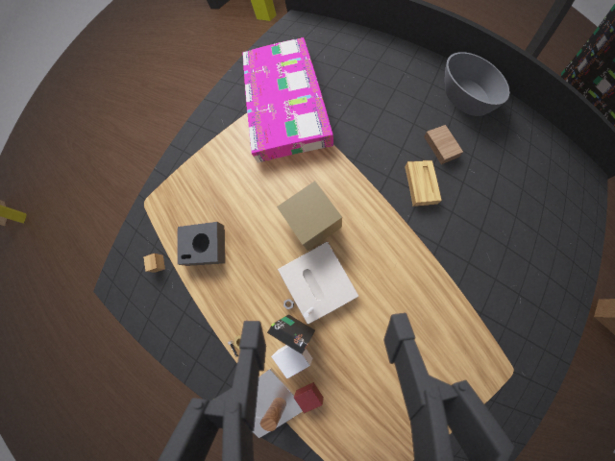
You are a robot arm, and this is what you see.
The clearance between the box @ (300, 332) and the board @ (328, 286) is 0.4 cm.
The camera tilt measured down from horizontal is 77 deg.
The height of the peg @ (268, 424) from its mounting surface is 6.5 cm.
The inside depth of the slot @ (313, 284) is 0.7 cm.
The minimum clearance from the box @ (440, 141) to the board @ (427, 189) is 2.0 cm.
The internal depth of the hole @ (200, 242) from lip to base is 2.5 cm.
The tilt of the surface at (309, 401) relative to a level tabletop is 0 deg.
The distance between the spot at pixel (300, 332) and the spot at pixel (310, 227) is 12.3 cm.
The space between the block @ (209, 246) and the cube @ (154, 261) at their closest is 4.4 cm.
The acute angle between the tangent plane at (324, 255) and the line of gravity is 90 deg.
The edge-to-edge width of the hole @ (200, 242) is 2.9 cm.
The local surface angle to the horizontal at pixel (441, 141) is 1 deg.
